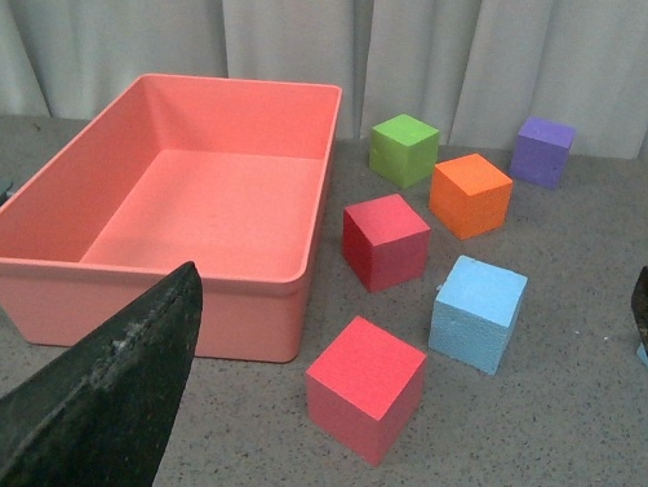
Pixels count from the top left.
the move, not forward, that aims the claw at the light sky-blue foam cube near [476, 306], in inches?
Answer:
2.9 to the right and 8.1 down
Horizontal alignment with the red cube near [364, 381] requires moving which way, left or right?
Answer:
left
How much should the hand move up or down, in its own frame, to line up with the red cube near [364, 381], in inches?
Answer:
8.1 down
